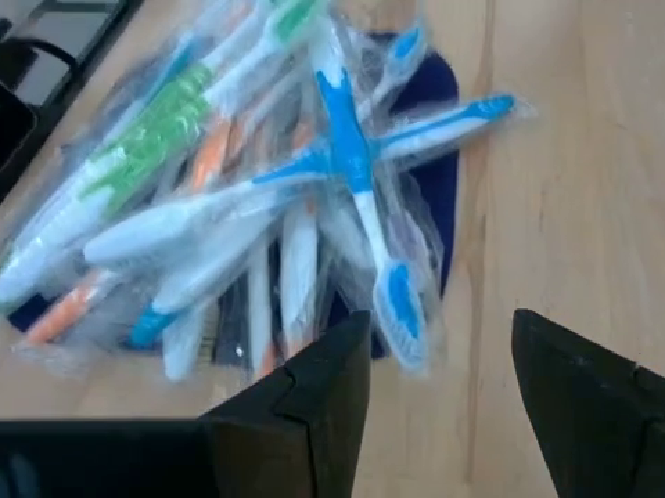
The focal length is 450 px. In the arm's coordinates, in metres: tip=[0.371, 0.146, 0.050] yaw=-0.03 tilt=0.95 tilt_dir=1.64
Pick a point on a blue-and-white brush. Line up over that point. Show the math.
Blue-and-white brush: pixel (363, 195)
Where the gripper would land: (448, 388)
Gap right in the image ~ -0.025 m
Gap up in the image ~ 0.058 m
Image right, in the arm's axes = (cos(yaw), sin(yaw)) = (cos(-0.03), sin(-0.03)) = (1.000, -0.030)
Image up, in the arm's axes = (-sin(yaw), cos(yaw)) = (0.030, 1.000)
Move = gap right * image right + gap up * image up = -0.025 * (1.000, -0.030) + 0.058 * (0.030, 1.000) = (-0.023, 0.059) m
Target = tip + move = (0.371, 0.146) + (-0.023, 0.059) = (0.348, 0.205) m
Length of the move = sqrt((-0.023)**2 + 0.059**2) = 0.063 m
Already lined up (within 0.02 m)? 0.063 >= 0.02, so no
